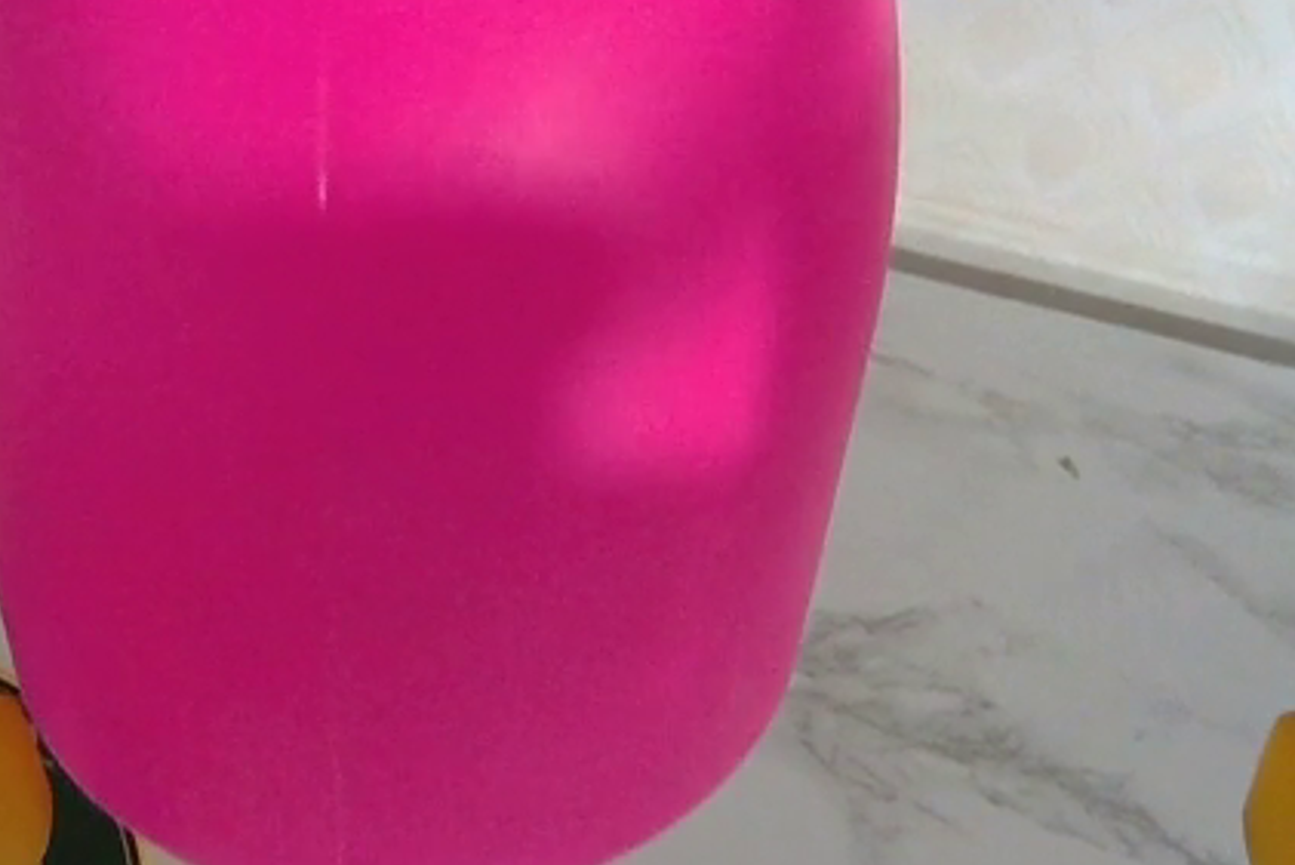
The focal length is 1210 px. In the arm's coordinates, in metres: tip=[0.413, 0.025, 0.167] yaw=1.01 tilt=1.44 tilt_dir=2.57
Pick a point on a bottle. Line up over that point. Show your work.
Bottle: at (395, 35)
Where the gripper would land: (644, 767)
Offset right in the image ≈ -0.020 m
Offset up in the image ≈ 0.002 m
Image right, in the arm's axes = (cos(yaw), sin(yaw)) = (cos(1.01), sin(1.01)) = (0.532, 0.847)
Image up, in the arm's axes = (-sin(yaw), cos(yaw)) = (-0.847, 0.532)
Move = offset right · image right + offset up · image up = -0.020 · (0.532, 0.847) + 0.002 · (-0.847, 0.532) = (-0.012, -0.016) m
New position = tip + move = (0.413, 0.025) + (-0.012, -0.016) = (0.401, 0.009) m
Length of the move = √((-0.012)² + (-0.016)²) = 0.02000 m
Lined up to begin with (within 0.02 m)? 0.02000 ≥ 0.02, so no
